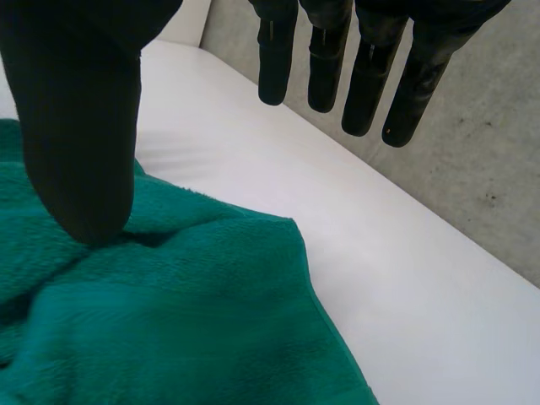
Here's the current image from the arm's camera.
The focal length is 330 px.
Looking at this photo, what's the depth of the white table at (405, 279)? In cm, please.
Approximately 39.6 cm.

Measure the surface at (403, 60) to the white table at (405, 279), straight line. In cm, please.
Approximately 39.7 cm.

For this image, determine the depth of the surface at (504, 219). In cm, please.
Approximately 52.9 cm.

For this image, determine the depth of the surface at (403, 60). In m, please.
Approximately 0.583 m.

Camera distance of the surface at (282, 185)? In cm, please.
Approximately 46.9 cm.

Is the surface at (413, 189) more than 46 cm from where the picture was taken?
Yes.

